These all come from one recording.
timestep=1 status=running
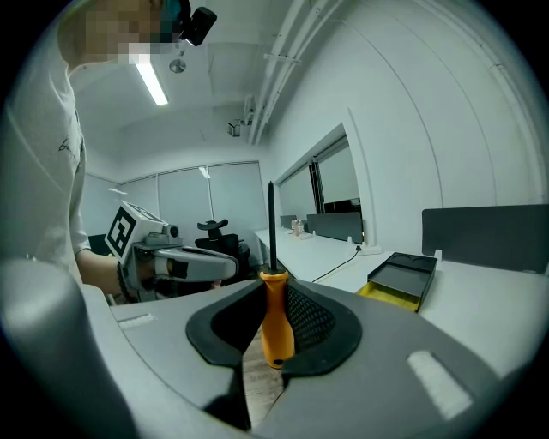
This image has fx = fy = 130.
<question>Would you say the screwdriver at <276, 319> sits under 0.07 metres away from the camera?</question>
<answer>no</answer>
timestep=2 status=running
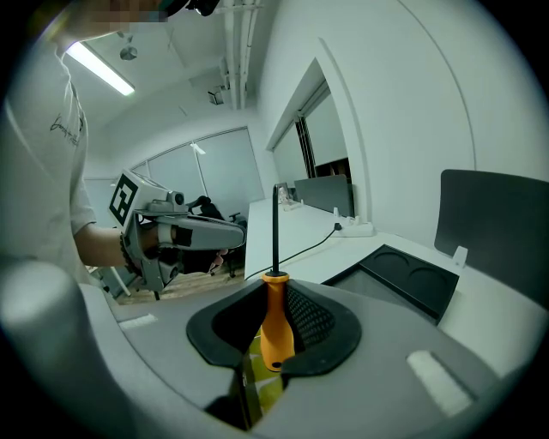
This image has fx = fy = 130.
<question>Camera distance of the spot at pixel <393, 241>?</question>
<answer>about 0.38 metres</answer>
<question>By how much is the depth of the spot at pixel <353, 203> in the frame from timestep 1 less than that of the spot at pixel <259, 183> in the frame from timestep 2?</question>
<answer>1.51 metres</answer>
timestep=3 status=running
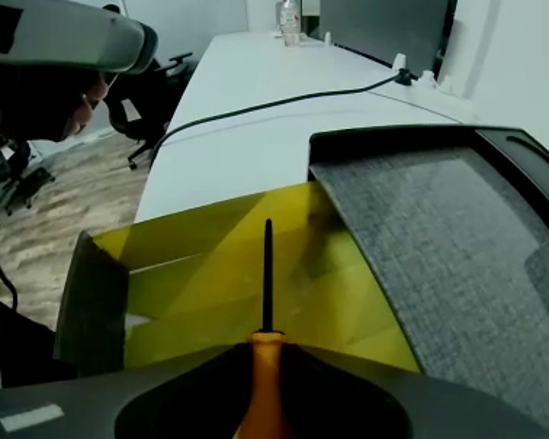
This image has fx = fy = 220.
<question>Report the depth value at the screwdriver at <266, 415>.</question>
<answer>about 0.08 metres</answer>
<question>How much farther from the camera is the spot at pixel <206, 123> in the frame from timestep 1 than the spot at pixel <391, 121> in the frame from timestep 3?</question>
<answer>2.16 metres</answer>
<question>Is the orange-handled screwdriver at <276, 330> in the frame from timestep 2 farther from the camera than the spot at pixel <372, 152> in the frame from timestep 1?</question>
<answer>no</answer>
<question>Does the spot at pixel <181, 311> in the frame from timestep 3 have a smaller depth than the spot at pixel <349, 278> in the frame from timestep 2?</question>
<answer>yes</answer>
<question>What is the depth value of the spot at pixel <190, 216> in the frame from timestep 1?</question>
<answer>about 2.48 metres</answer>
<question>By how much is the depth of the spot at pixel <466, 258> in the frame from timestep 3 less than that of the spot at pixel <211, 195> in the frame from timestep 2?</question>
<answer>2.46 metres</answer>
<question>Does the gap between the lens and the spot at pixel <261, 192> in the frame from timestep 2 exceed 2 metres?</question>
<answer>yes</answer>
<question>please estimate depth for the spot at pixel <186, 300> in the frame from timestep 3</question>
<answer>about 0.14 metres</answer>
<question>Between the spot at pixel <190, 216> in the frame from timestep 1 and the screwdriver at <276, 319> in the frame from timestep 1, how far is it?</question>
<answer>about 2.99 metres</answer>
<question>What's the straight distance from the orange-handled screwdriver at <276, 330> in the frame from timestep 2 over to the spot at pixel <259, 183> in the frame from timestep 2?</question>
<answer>about 2.75 metres</answer>
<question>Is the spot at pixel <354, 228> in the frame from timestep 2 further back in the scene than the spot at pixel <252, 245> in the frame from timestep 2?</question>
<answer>no</answer>
